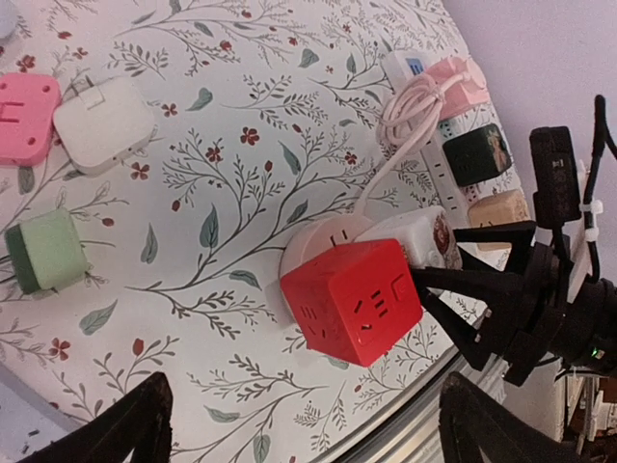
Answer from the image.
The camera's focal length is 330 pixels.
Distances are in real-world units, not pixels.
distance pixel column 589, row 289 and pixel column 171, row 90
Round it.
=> Looks like 32 centimetres.
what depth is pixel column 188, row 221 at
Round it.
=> 22 centimetres.
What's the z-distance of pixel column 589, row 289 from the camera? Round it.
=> 14 centimetres.
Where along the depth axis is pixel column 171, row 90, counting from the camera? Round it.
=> 23 centimetres, roughly.
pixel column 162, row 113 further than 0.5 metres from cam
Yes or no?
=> no
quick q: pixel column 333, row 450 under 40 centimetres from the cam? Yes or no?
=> yes
